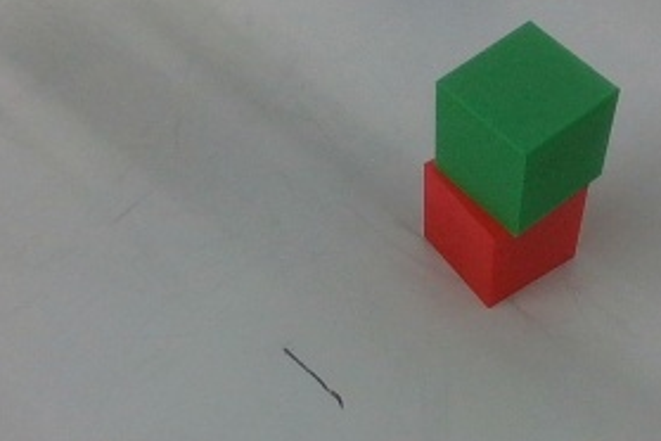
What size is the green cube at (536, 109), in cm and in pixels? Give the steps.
True span ≈ 6.9 cm
Edges: (459, 187), (583, 63)
Span in pixels = √((583 - 459)² + (187 - 63)²) = 175 px
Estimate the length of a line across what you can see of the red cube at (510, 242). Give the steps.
True span ≈ 6.7 cm
Edges: (426, 227), (572, 254)
Span in pixels = √((572 - 426)² + (254 - 227)²) = 148 px
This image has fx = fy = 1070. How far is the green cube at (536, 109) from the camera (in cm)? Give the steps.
Depth = focal length × true span / span in pixels = 1070 × 6.9 / 175 = 42.2 cm
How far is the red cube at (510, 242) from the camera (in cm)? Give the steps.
Depth = focal length × true span / span in pixels = 1070 × 6.7 / 148 = 48.4 cm
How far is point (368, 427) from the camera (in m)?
0.45
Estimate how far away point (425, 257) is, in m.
0.49
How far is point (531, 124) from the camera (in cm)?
39.7
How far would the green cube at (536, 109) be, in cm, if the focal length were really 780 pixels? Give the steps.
Depth = focal length × true span / span in pixels = 780 × 6.9 / 175 = 30.8 cm
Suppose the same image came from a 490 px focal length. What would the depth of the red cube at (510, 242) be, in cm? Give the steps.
Depth = focal length × true span / span in pixels = 490 × 6.7 / 148 = 22.2 cm
